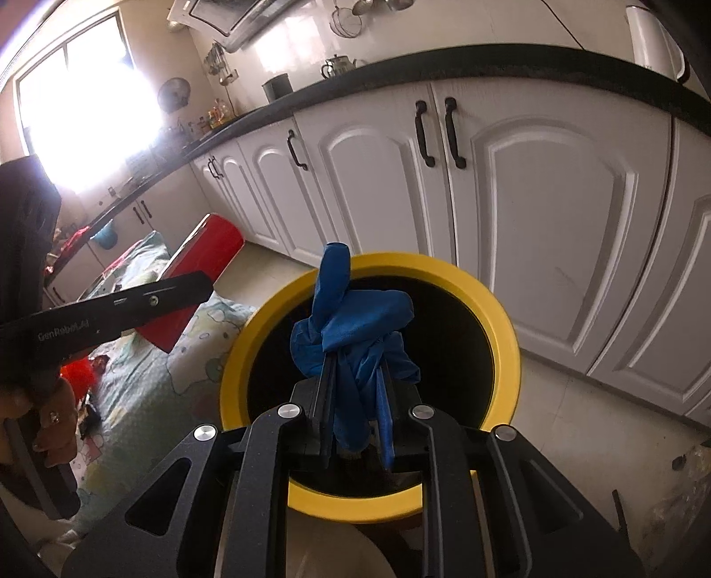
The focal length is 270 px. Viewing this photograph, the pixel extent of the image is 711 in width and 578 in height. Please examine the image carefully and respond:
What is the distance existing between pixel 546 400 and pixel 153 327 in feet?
2.518

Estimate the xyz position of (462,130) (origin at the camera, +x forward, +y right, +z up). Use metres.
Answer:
(0.361, 0.178, 0.263)

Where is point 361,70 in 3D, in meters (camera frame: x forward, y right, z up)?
(0.367, 0.014, 0.394)

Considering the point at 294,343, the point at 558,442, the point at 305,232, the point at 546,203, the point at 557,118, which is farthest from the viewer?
the point at 305,232

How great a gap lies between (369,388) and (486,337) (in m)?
0.161

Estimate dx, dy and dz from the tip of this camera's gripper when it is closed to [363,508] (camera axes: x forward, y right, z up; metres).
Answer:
(0.005, 0.005, -0.103)

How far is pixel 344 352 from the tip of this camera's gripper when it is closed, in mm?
18

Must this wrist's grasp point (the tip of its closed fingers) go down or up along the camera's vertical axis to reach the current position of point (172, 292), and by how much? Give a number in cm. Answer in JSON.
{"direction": "up", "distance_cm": 3.6}

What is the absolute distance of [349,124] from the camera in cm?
50.8

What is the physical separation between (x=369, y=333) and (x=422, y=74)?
0.428 meters

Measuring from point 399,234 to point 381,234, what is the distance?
58mm

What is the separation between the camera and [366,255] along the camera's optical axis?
0.321 metres

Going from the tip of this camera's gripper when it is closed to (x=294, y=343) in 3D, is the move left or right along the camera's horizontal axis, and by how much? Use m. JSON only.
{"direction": "left", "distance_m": 0.031}

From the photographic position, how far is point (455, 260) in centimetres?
57.7

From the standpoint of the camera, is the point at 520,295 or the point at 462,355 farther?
the point at 520,295

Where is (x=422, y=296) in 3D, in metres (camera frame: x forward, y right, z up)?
(0.299, 0.078, -0.005)

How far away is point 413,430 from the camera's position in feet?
0.241

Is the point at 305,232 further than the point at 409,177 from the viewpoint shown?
Yes

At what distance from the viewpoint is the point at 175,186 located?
135.7 cm

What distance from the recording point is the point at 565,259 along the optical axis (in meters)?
0.370

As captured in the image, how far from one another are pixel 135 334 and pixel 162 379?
131 millimetres

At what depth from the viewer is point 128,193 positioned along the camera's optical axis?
1379 mm

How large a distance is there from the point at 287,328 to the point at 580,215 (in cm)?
46.1

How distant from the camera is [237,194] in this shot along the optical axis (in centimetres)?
119.2

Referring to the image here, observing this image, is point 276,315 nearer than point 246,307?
Yes

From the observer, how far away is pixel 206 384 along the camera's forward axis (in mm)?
230

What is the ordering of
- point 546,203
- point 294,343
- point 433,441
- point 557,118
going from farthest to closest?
point 546,203, point 557,118, point 294,343, point 433,441
